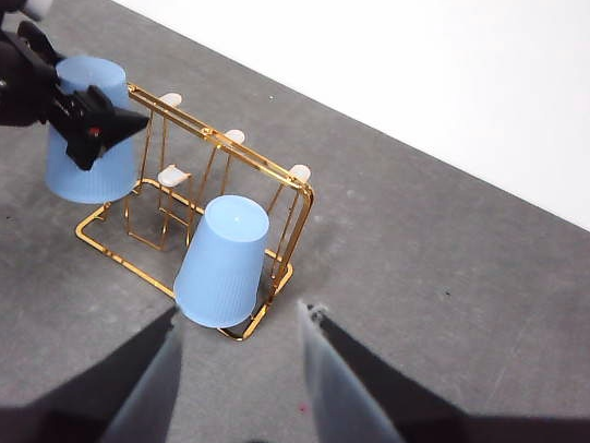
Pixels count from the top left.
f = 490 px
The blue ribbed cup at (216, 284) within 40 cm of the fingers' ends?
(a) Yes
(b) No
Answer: (a)
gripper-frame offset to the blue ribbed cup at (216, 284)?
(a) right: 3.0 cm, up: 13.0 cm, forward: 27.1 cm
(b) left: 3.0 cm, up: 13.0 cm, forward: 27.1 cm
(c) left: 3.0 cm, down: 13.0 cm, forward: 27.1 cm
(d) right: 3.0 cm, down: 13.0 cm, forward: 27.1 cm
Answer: (c)
